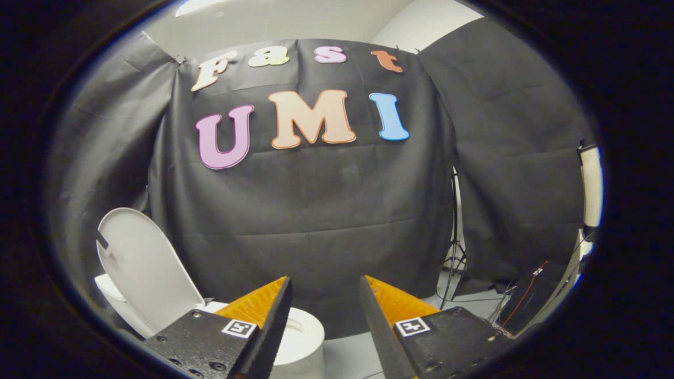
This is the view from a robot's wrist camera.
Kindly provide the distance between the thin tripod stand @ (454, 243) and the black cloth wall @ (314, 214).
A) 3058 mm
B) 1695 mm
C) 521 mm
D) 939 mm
D) 939 mm
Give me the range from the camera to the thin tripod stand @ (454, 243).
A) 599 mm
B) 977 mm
B) 977 mm
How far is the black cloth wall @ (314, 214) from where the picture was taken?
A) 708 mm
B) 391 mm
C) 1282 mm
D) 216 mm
A) 708 mm
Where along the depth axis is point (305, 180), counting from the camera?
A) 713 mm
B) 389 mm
A) 713 mm
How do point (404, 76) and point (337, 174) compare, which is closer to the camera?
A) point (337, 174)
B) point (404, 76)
A) point (337, 174)
